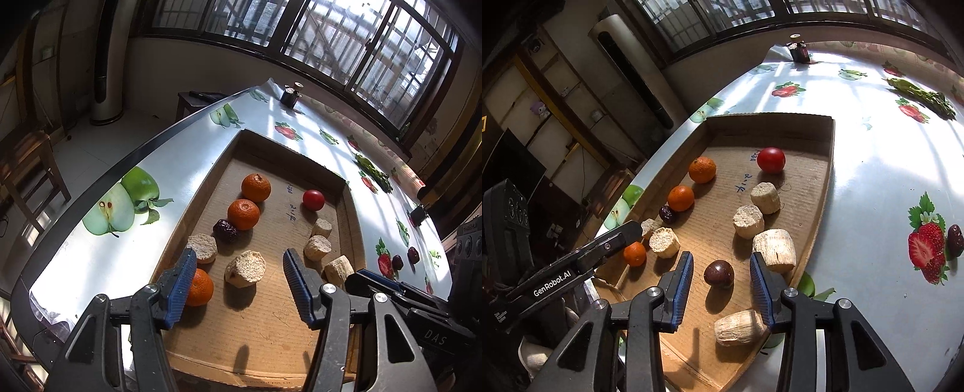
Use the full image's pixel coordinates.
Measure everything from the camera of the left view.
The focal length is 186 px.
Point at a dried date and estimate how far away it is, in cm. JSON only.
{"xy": [225, 230], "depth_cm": 17.3}
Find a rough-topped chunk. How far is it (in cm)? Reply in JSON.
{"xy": [245, 268], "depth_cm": 14.8}
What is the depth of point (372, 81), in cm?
89.3
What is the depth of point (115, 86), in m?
1.14
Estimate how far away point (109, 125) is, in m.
1.31
